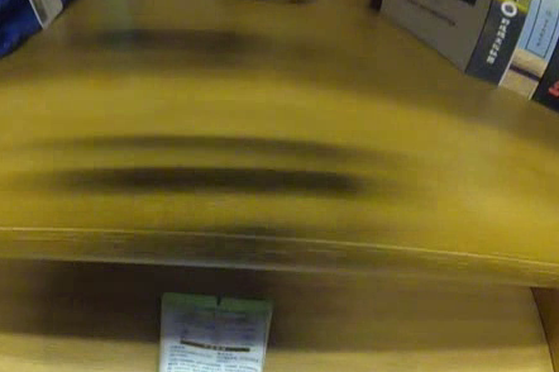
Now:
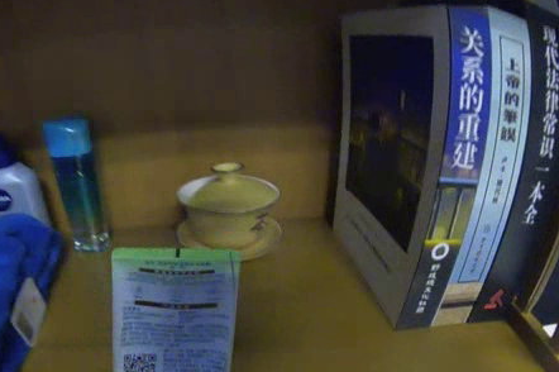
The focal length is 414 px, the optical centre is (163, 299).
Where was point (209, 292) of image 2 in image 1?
moved
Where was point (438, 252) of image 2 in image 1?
[507, 9]
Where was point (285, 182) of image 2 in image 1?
out of view
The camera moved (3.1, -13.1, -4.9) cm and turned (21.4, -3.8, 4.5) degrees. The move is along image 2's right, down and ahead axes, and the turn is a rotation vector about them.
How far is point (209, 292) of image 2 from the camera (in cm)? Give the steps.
Match in image 1: it moved, so can't triangulate
Estimated depth: about 12.0 cm
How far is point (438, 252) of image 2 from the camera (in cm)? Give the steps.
Match in image 1: (507, 9)
Lens distortion: too large to triangulate
Estimated depth: about 21.0 cm
